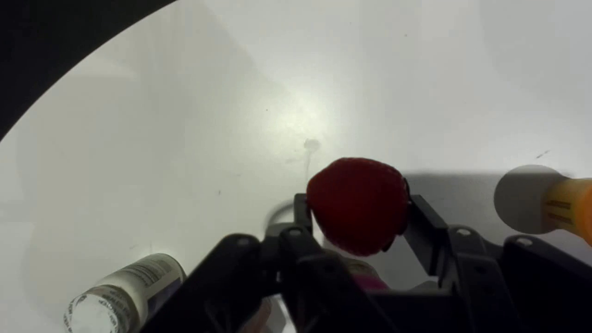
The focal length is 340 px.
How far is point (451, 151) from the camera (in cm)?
26.5
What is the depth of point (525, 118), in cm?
25.5
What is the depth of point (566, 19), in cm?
24.8
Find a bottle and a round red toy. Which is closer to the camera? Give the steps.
Bottle: at (144, 282), depth ≈ 25.1 cm
Round red toy: at (356, 204), depth ≈ 14.5 cm
Compare the depths: 14.5 < 25.1
Answer: round red toy
